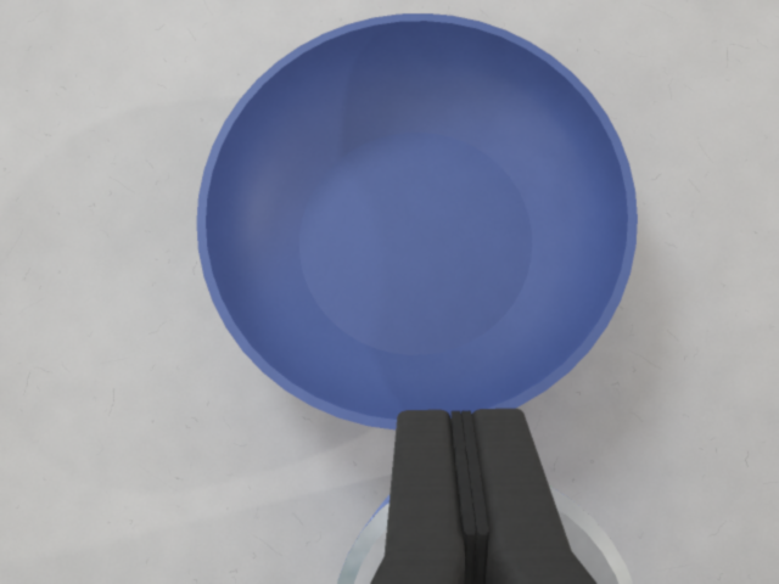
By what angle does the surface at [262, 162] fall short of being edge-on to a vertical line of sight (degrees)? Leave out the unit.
41
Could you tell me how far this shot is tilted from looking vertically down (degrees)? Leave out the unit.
13
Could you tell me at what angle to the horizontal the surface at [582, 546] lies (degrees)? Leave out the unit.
0
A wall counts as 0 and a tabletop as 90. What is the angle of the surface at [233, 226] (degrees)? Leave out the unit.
30
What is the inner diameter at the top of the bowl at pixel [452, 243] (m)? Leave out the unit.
0.156
